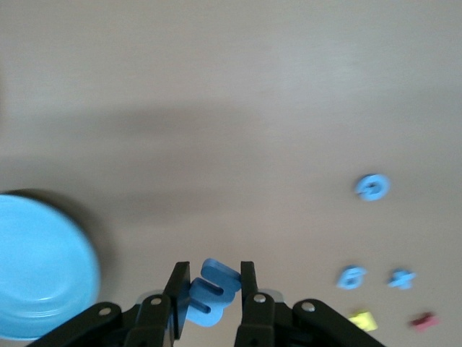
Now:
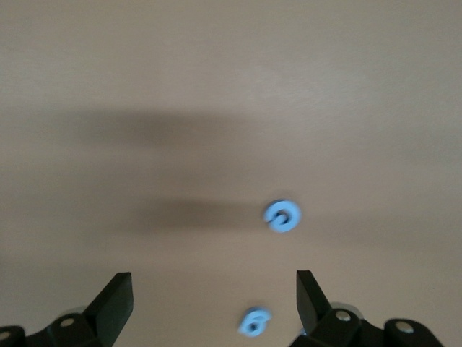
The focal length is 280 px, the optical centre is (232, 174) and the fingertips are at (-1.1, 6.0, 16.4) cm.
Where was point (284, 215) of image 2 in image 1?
[375, 186]
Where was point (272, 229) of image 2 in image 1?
[363, 199]
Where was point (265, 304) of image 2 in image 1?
[358, 262]
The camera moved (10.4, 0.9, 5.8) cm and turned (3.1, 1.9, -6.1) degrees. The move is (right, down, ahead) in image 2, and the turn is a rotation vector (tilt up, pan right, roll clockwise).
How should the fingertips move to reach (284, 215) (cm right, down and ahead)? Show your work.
Same point in image 1: (375, 186)
Lens distortion: small
With the camera's turn undone = (375, 186) rotated by (-3.1, -1.9, 6.1) degrees = (361, 215)
Disparity in x = 361 − 284 = 77 px
Pixels from centre = 361 − 232 = 129 px
Depth = (focal length × move right − pixels from centre × move ahead) / disparity = (280 × 10.4 − 129 × 5.8) / 77 = (2912 − 748.2) / 77 = 2163.8 / 77 = 28.1 cm
Right of the camera = (x − centre x) × depth / focal length = (284 − 232) × 28.1 / 280 = 5.2 cm
Down from the camera = (y − centre y) × depth / focal length = (215 − 174) × 28.1 / 280 = 4.1 cm
From the fingertips = (right, down, depth) − fingertips = (5.2, 4.1, 28.1) − (-1.1, 6.0, 16.4) = (6.3, -1.9, 11.7) cm
Between the fingers? no
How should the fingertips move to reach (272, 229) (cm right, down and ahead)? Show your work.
Same point in image 1: (363, 199)
Lens distortion: small
With the camera's turn undone = (363, 199) rotated by (-3.1, -1.9, 6.1) degrees = (349, 227)
Disparity in x = 349 − 272 = 77 px
Pixels from centre = 349 − 232 = 117 px
Depth = (focal length × move right − pixels from centre × move ahead) / disparity = (280 × 10.4 − 117 × 5.8) / 77 = (2912 − 678.6) / 77 = 2233.4 / 77 = 29.0 cm
Right of the camera = (x − centre x) × depth / focal length = (272 − 232) × 29.0 / 280 = 4.1 cm
Down from the camera = (y − centre y) × depth / focal length = (229 − 174) × 29.0 / 280 = 5.7 cm
From the fingertips = (right, down, depth) − fingertips = (4.1, 5.7, 29.0) − (-1.1, 6.0, 16.4) = (5.2, -0.3, 12.6) cm
Between the fingers? no
